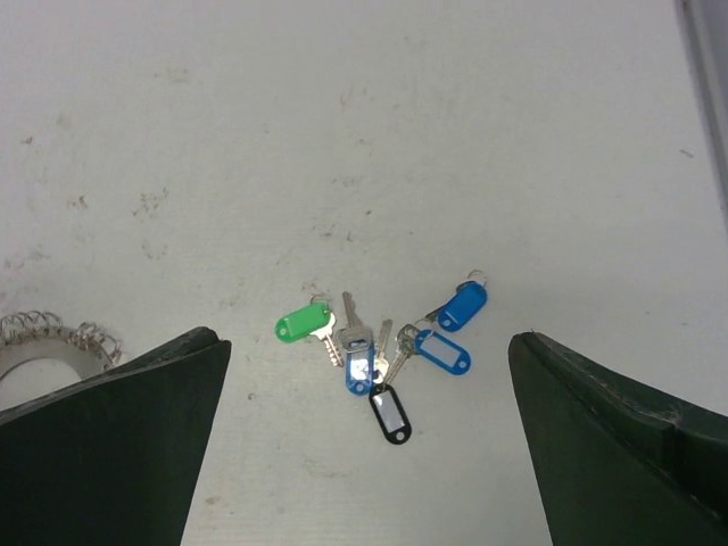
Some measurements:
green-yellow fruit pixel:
not in the image
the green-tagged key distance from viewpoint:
410 mm
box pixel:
not in view
